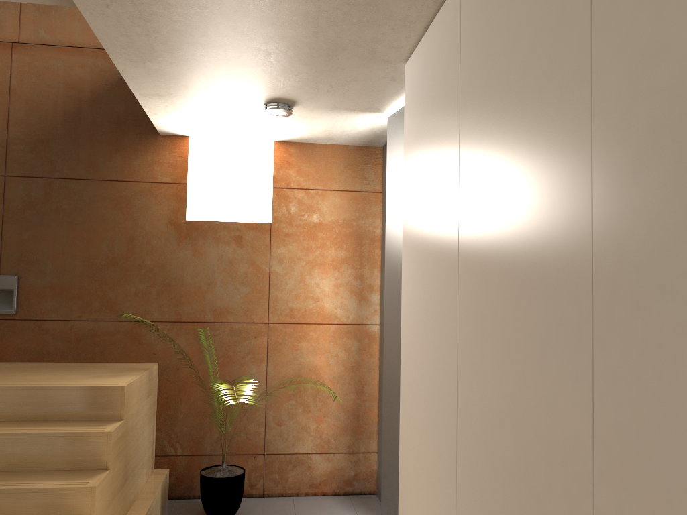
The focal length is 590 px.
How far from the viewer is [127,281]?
4114mm

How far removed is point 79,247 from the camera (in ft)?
13.4

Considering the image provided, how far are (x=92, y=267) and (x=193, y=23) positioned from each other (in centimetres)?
224

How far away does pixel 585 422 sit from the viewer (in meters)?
1.17

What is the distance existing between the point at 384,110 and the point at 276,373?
1957 millimetres

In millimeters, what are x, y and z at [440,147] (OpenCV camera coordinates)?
(357, -407, 2192)

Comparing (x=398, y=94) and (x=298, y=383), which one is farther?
(x=298, y=383)

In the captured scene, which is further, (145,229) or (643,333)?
(145,229)

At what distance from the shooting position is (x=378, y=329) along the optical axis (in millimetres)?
4332

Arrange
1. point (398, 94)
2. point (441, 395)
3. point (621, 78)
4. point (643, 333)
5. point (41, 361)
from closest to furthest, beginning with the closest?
point (643, 333), point (621, 78), point (441, 395), point (398, 94), point (41, 361)

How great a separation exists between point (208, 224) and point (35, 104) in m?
1.43

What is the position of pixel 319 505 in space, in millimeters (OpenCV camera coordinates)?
(-166, 1677, 4024)

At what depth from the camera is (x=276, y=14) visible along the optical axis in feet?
7.70

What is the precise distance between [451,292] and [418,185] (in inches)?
24.7

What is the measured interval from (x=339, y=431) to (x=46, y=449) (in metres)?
2.02

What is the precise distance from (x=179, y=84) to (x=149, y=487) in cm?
243

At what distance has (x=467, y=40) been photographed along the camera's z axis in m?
1.93

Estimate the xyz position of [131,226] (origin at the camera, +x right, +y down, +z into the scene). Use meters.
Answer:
(-1.48, -0.22, 4.14)

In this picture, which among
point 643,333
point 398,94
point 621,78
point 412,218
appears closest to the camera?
point 643,333

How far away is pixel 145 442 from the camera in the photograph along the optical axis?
374 centimetres

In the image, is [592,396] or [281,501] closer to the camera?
[592,396]

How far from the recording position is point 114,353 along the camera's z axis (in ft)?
13.4

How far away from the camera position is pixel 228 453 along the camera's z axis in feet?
13.6
